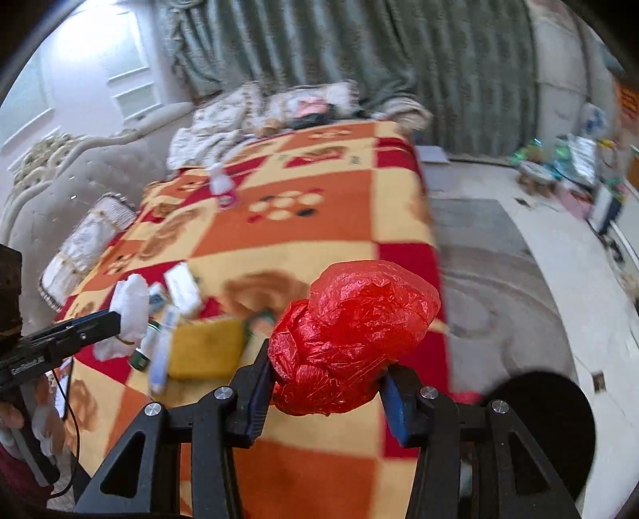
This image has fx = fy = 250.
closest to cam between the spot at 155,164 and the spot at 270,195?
Looks like the spot at 270,195.
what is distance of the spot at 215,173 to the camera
18.1 inches or so.
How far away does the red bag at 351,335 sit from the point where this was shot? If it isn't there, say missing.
3.5 inches, roughly.
